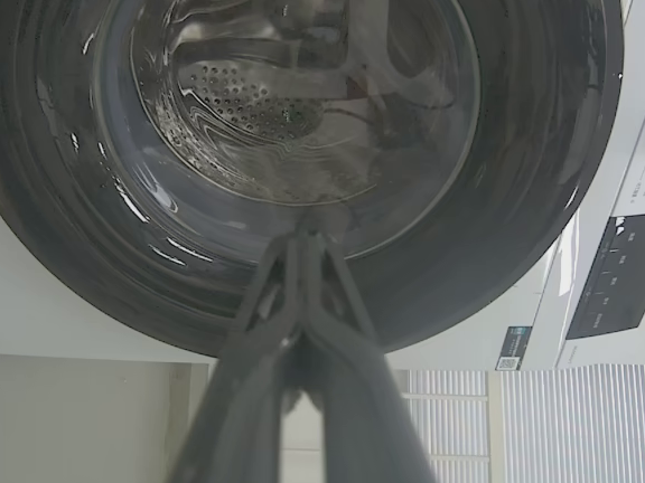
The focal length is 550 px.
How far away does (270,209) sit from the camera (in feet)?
1.806

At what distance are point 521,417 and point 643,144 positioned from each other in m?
1.802

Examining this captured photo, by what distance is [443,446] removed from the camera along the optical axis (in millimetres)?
2036

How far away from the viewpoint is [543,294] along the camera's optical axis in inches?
21.84

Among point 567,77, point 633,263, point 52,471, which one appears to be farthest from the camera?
point 52,471

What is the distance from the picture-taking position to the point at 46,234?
45.7 centimetres

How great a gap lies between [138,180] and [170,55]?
113 millimetres

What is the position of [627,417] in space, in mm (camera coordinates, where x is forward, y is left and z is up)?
(2005, -1092, -634)

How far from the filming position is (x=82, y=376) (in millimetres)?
1159

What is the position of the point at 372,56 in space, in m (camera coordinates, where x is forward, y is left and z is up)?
(0.451, -0.041, 0.154)

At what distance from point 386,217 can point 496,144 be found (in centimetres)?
11.9

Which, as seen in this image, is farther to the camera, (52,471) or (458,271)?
(52,471)

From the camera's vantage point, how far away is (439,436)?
203.7cm

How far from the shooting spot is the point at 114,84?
0.453 meters

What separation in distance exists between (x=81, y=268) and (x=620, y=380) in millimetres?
2066

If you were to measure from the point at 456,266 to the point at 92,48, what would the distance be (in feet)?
1.154

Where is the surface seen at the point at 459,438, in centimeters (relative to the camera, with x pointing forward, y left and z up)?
(207.7, -50.4, -73.2)

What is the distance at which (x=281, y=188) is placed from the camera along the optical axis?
21.23 inches

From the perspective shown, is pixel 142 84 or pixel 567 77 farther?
pixel 142 84

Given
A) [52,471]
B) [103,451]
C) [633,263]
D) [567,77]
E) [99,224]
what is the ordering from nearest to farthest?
1. [567,77]
2. [99,224]
3. [633,263]
4. [52,471]
5. [103,451]

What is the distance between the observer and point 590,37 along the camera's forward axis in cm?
37.2

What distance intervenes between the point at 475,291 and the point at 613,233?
0.151 m

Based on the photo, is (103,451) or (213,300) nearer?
(213,300)
